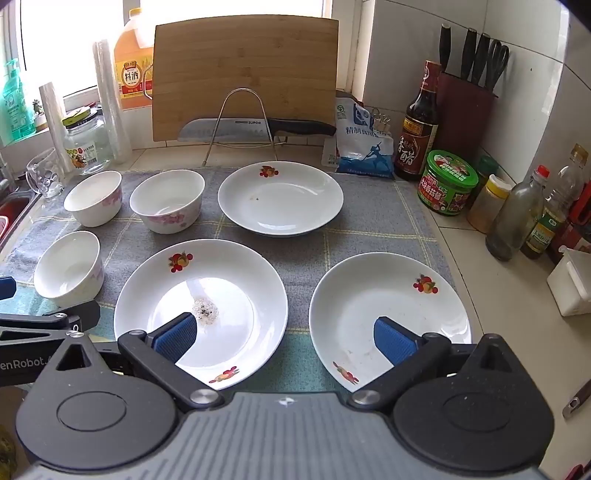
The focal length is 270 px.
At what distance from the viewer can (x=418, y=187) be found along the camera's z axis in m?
0.48

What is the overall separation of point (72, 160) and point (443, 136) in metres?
0.78

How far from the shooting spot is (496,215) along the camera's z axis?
36.6cm

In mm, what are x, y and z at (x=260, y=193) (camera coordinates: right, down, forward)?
(-40, -93, 427)

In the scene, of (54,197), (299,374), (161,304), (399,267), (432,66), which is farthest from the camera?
(54,197)

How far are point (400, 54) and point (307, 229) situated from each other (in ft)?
1.40

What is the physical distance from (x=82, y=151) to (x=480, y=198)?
79.2 centimetres

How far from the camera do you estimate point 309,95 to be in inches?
17.68

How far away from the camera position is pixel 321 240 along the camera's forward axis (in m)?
0.37

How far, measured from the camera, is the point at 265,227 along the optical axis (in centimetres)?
37.5

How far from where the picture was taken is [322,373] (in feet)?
0.81

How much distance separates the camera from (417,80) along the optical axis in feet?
1.45

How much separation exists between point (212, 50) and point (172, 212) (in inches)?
13.02

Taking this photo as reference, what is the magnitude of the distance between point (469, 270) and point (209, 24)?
0.61 m

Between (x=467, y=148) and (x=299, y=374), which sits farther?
(x=467, y=148)

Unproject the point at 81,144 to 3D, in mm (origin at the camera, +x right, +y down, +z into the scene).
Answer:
(-437, -233, 434)

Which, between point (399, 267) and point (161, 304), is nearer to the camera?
point (161, 304)

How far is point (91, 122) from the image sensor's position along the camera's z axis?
17.12 inches

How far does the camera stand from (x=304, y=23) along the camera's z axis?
0.38 metres

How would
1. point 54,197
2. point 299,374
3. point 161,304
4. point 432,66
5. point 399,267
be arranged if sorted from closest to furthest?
point 299,374
point 161,304
point 399,267
point 432,66
point 54,197

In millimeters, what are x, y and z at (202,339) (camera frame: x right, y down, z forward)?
(-84, 87, 259)

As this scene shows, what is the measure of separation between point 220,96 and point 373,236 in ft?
1.20

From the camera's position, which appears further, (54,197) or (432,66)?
(54,197)
